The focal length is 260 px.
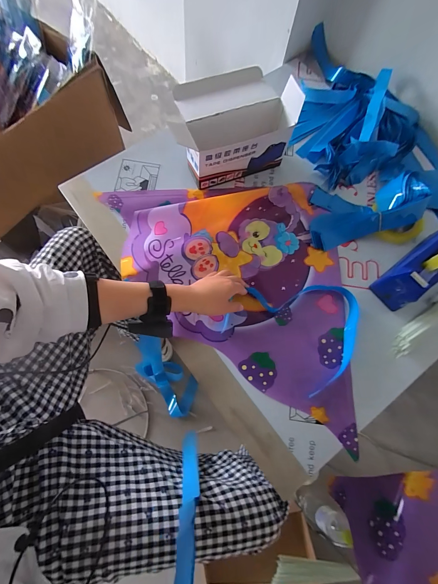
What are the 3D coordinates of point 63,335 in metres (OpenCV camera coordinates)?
(-0.200, 0.058, 0.315)

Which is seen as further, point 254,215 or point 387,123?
point 387,123

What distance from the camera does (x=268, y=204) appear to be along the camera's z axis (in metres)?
0.60

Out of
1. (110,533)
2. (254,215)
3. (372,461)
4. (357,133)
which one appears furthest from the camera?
(372,461)

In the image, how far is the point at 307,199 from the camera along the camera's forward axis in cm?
63.1

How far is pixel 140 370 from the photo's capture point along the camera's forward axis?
34.70 inches

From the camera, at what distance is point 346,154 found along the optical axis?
64.7 cm

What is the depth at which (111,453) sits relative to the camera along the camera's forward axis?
403 mm

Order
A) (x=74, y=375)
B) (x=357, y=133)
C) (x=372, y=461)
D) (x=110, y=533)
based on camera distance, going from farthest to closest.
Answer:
(x=372, y=461) > (x=357, y=133) > (x=74, y=375) > (x=110, y=533)

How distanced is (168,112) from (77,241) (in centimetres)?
114.8

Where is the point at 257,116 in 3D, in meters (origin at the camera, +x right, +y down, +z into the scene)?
(0.078, -0.365, 0.589)

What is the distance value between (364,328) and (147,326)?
43.6 cm

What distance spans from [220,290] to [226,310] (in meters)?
0.04

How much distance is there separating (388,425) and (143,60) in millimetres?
2062

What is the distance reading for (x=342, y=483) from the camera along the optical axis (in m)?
0.59

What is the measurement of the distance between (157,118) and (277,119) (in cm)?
102.8

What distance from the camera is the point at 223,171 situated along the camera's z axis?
602 millimetres

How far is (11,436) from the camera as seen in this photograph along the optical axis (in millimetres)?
321

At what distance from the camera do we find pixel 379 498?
50.1cm

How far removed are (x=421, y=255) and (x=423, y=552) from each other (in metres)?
0.55

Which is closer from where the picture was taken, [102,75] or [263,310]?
[263,310]

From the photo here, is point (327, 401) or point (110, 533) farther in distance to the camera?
point (327, 401)

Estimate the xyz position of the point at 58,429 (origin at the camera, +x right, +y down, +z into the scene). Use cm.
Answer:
(-25.5, 21.9, 37.4)
